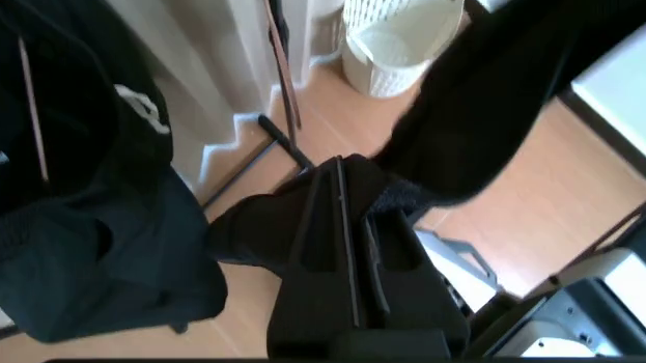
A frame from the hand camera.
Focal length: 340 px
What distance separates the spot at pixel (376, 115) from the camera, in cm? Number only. 141.0
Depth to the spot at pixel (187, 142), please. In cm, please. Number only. 115.3
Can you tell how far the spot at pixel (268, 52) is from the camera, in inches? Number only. 45.0
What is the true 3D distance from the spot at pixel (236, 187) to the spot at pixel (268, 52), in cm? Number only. 51.3
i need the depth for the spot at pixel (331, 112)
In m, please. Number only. 1.407
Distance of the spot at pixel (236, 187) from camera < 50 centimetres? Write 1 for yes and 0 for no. 0
